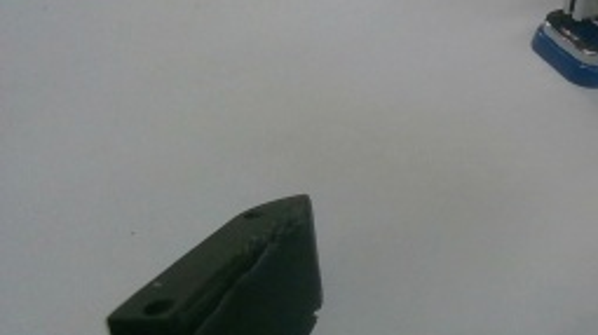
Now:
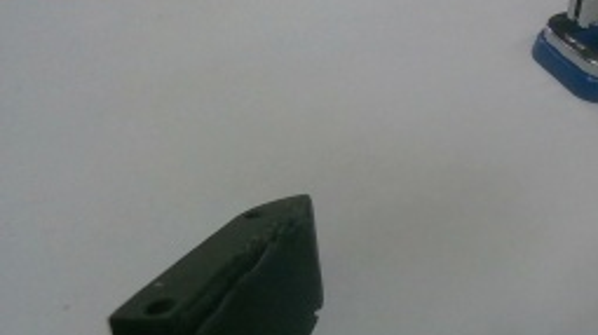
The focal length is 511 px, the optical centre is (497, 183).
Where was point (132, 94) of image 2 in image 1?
[177, 70]
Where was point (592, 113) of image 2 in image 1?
[586, 100]
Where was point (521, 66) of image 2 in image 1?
[521, 57]
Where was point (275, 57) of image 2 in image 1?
[303, 42]
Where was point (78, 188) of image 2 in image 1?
[136, 145]
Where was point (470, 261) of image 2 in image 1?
[474, 211]
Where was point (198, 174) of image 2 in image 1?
[238, 136]
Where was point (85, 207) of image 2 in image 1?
[143, 160]
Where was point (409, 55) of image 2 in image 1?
[422, 43]
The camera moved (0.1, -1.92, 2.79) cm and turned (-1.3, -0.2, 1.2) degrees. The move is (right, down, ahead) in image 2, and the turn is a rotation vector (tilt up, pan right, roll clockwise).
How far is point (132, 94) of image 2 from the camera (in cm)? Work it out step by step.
In image 1: (177, 70)
Lens distortion: small
Corrected for the turn = (177, 70) rotated by (1.3, 0.2, -1.2) degrees = (175, 65)
Shift in x = 175 - 132 = 43 px
Pixels from centre = 175 - 497 = -322 px
Depth = (focal length · move right - pixels from centre · move ahead) / shift = (511 · 0.1 - (-322) · 2.79) / 43 = (51.1 - (-898.38)) / 43 = 949.48 / 43 = 22.1 cm
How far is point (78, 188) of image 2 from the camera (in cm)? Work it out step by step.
In image 1: (136, 145)
Lens distortion: small
Corrected for the turn = (136, 145) rotated by (1.3, 0.2, -1.2) degrees = (137, 141)
Shift in x = 137 - 78 = 59 px
Pixels from centre = 137 - 497 = -360 px
Depth = (focal length · move right - pixels from centre · move ahead) / shift = (511 · 0.1 - (-360) · 2.79) / 59 = (51.1 - (-1004.4)) / 59 = 1055.5 / 59 = 17.9 cm
